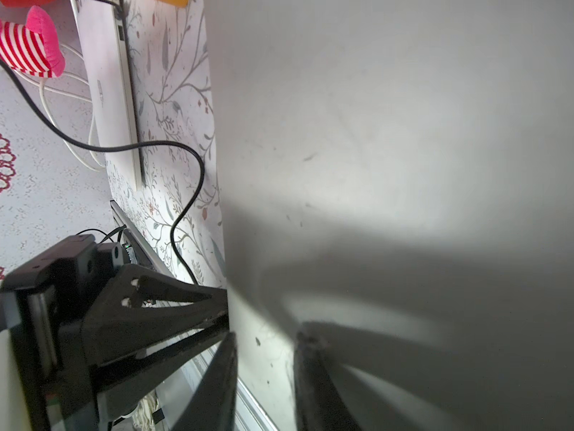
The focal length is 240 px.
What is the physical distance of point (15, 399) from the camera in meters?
0.08

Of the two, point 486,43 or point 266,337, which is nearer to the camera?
point 486,43

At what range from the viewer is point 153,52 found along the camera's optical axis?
19.2cm

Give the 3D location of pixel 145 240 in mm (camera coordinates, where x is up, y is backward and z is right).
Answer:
(-38, -375, -234)

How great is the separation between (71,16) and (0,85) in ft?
0.66

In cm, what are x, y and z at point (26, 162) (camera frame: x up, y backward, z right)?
(11.5, -50.4, -60.9)

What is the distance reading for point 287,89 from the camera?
0.223 ft

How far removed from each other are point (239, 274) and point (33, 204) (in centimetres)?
71.7

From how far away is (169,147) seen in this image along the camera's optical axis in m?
0.21

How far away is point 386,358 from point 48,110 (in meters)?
0.72

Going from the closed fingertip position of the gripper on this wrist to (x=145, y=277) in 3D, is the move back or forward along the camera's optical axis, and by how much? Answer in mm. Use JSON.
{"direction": "forward", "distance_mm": 44}

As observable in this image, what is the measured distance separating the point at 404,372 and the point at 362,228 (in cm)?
4.1

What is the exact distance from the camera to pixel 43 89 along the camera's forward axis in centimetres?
45.7

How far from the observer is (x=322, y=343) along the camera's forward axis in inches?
3.65

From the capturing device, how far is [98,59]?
31.4 cm

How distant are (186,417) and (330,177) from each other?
0.221 feet

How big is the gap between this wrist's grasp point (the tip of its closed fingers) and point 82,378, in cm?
8.1

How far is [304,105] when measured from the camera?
0.215ft

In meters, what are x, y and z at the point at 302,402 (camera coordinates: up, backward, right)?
(-0.051, -0.072, 0.004)

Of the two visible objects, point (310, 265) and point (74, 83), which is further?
point (74, 83)

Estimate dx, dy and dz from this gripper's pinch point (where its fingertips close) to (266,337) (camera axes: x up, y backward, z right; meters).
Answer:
(-0.006, -0.023, -0.002)

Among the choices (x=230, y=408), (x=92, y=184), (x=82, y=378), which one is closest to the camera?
(x=230, y=408)

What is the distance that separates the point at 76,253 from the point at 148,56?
0.577ft

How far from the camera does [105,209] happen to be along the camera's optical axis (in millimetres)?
630

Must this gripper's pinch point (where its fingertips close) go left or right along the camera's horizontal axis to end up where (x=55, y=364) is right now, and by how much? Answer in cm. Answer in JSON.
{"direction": "left", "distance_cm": 8.9}

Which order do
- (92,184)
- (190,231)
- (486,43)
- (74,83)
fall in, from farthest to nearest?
(92,184) > (74,83) > (190,231) > (486,43)

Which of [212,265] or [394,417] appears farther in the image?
[212,265]
